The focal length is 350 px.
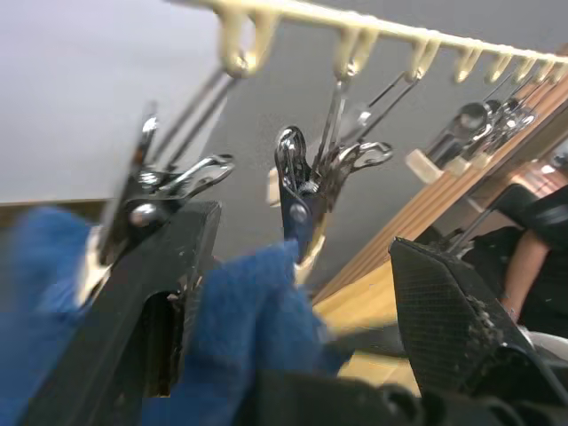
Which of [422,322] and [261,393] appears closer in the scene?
[261,393]

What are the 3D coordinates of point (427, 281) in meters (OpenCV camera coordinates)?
(0.035, 0.017, 0.085)

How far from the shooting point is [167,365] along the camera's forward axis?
0.07 meters

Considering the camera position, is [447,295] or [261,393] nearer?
[261,393]

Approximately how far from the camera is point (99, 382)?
0.05m

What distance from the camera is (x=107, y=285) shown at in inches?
2.59

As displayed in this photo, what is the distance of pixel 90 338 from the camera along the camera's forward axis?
0.06 metres

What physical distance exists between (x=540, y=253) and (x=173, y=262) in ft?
3.81

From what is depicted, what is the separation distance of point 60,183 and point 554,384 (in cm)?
98.9

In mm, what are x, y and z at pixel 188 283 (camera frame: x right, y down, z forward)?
(-18, 14, 67)

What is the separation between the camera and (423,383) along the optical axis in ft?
0.26

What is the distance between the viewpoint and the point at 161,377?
0.07 metres

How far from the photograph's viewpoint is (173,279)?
6.6 centimetres

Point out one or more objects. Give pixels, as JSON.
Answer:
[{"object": "small metal clips", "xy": [306, 183]}]

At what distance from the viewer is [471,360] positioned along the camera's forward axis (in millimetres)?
67

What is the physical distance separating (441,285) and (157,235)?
6.7 centimetres
